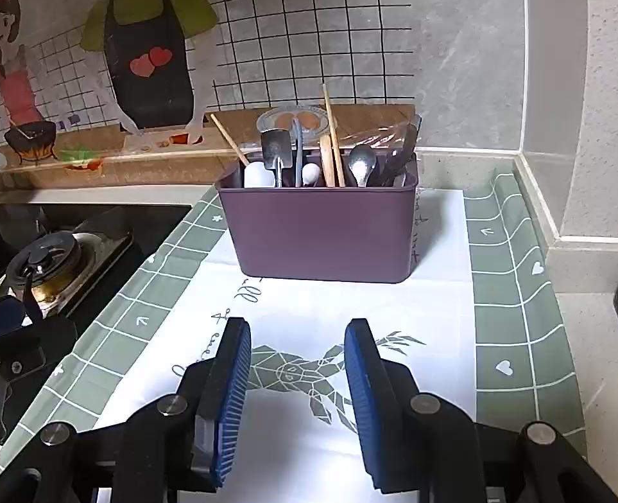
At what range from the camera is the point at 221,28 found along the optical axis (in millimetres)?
470

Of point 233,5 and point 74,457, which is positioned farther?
point 233,5

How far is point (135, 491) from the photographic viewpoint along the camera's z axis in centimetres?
5.4

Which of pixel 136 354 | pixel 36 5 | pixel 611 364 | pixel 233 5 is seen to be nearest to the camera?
pixel 611 364

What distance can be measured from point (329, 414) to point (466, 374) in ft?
0.37

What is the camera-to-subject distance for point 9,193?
0.77 meters

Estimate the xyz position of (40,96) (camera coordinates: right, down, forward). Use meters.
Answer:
(-0.538, -0.302, 0.612)

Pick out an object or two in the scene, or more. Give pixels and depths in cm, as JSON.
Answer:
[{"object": "metal spoons", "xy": [362, 164], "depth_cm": 39.5}]

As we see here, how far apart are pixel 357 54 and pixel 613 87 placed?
0.32 metres

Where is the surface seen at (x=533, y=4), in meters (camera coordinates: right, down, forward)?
(0.260, -0.274, 0.331)

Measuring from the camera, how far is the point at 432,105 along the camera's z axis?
0.47 meters

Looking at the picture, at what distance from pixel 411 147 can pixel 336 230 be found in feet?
0.37

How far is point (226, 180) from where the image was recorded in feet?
1.27

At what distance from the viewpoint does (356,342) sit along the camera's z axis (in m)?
0.11

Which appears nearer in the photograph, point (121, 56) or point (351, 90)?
point (351, 90)

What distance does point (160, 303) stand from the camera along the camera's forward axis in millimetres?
405

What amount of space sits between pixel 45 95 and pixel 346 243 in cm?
67.1

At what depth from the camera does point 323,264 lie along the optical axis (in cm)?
39.3
